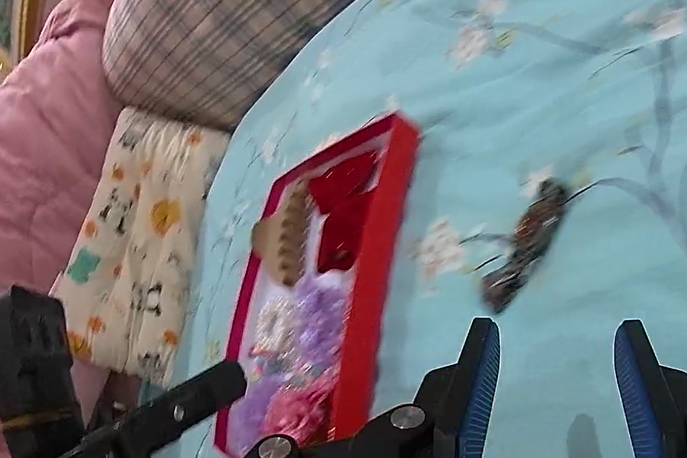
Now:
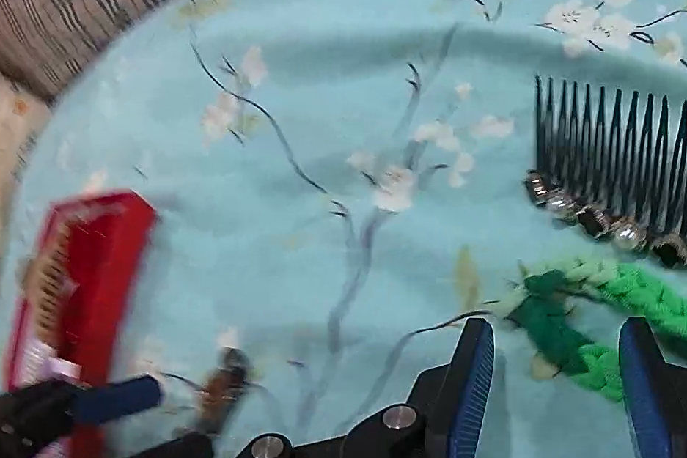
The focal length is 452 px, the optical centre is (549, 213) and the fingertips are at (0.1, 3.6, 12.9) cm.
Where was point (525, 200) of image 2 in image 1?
out of view
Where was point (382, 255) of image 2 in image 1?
[682, 56]
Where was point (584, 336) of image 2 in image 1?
out of view
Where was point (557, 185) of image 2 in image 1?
out of view
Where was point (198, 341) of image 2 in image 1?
[498, 200]
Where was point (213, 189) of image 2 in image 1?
[480, 94]
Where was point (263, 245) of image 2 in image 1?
[560, 101]
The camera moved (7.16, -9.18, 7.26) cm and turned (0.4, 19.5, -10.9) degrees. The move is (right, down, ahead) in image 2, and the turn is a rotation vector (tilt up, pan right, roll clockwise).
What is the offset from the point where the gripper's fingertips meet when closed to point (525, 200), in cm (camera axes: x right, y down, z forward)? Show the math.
Same point in image 1: out of view, so can't triangulate
Depth ~ 16.0 cm
Right of the camera = (x - centre x) * depth / focal length = (525 - 549) * 16.0 / 452 = -0.8 cm
Down from the camera = (y - centre y) * depth / focal length = (200 - 213) * 16.0 / 452 = -0.5 cm
From the fingertips = (right, down, depth) - fingertips = (-0.8, -0.5, 16.0) - (0.1, 3.6, 12.9) = (-0.9, -4.1, 3.1) cm
Between the fingers? no
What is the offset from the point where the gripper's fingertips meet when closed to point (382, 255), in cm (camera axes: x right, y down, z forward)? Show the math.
Same point in image 1: (682, 56)
Lens distortion: too large to triangulate
Depth ~ 16.7 cm
Right of the camera ~ -6.5 cm
Down from the camera ~ 1.6 cm
From the fingertips = (right, down, depth) - fingertips = (-6.5, 1.6, 16.7) - (0.1, 3.6, 12.9) = (-6.6, -2.0, 3.8) cm
Between the fingers? no
